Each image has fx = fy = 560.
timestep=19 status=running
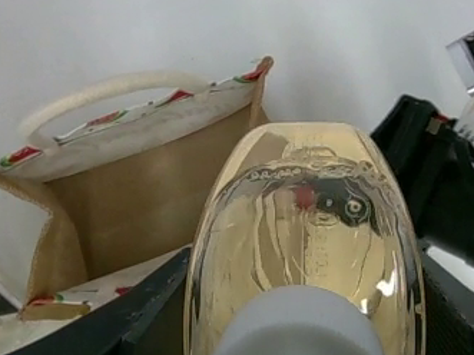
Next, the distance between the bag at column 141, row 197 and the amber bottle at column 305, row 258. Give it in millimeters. 440
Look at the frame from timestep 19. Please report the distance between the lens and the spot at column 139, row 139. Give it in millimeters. 490
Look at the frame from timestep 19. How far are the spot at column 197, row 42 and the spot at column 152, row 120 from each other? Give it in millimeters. 146
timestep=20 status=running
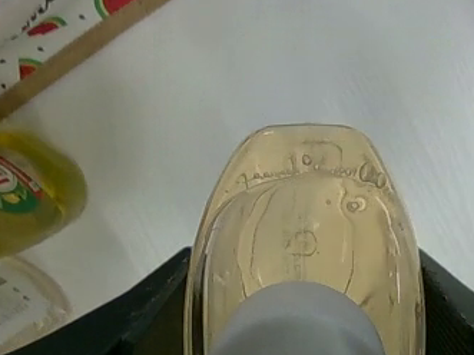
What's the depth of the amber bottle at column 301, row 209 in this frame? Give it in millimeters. 111
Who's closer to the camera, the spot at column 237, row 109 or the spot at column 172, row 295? spot at column 172, row 295
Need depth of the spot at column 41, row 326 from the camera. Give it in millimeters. 390
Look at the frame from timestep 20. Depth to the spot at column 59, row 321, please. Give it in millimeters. 424
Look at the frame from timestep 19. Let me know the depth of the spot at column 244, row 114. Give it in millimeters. 539
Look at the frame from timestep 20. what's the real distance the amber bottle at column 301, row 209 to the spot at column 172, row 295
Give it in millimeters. 31
